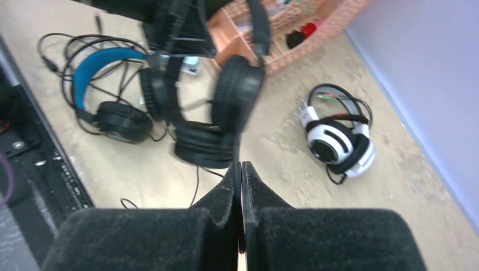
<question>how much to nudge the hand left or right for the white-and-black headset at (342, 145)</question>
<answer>right by 195 millimeters</answer>
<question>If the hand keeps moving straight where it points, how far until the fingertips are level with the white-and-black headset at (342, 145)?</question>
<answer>211 millimeters</answer>
